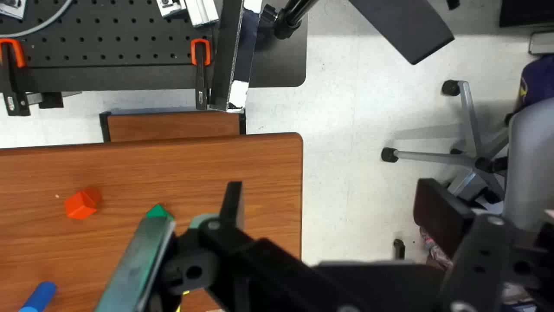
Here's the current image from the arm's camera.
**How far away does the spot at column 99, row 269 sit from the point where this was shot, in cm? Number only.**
55.1

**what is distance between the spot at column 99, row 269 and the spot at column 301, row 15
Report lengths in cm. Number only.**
53.0

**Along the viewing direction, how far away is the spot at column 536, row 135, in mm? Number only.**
841

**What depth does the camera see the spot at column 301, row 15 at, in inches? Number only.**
17.2

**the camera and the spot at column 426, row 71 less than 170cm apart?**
Yes

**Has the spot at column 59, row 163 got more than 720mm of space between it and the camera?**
No

